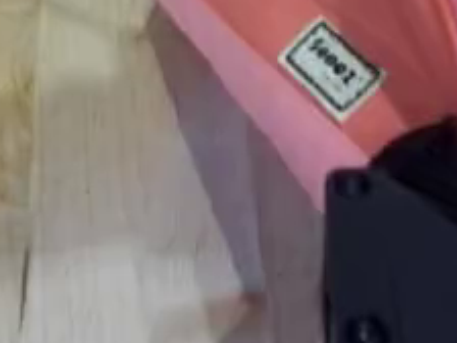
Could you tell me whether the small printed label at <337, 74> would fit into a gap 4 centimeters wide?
Yes.
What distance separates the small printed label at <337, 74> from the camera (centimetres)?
22.0 centimeters.
